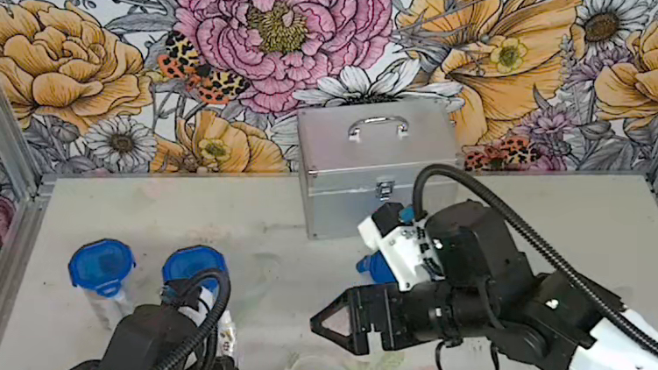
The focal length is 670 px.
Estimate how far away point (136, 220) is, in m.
1.178
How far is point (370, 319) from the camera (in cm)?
64.6
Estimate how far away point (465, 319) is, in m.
0.614
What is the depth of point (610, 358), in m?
0.502
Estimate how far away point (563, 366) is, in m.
0.534
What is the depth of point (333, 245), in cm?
114.6
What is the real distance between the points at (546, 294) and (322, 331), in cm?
23.5
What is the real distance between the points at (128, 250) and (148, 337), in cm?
44.5
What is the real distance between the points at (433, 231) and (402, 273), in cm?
9.1
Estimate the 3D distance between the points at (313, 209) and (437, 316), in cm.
49.2
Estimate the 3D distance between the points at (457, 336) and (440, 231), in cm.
11.3
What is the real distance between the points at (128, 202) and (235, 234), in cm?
21.3
